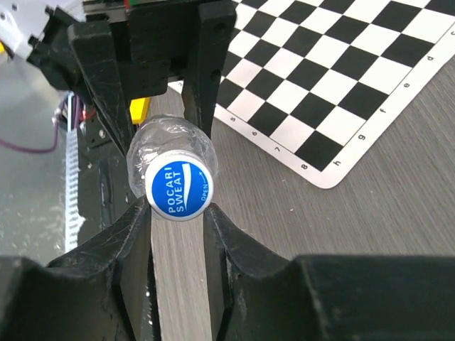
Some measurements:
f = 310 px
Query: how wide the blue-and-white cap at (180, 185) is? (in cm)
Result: 2.9 cm, roughly.
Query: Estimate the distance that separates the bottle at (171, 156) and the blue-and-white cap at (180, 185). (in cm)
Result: Just about 1.3 cm.
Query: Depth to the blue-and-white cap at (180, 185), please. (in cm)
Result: Close to 13.2 cm.
